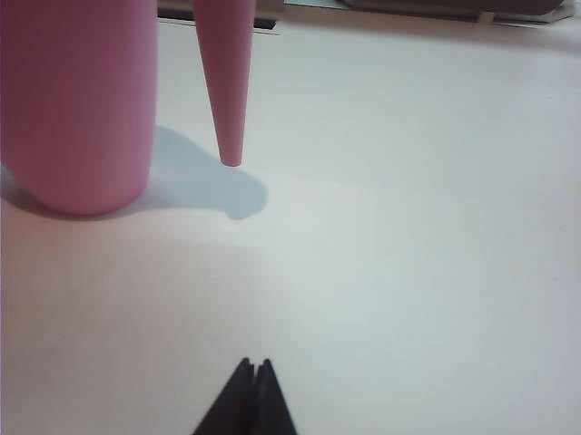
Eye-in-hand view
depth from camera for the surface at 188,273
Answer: around 256mm
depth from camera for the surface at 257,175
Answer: around 335mm
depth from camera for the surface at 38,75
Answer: around 199mm
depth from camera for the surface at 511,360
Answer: around 223mm
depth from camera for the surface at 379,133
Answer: around 395mm
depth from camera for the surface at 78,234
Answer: around 276mm
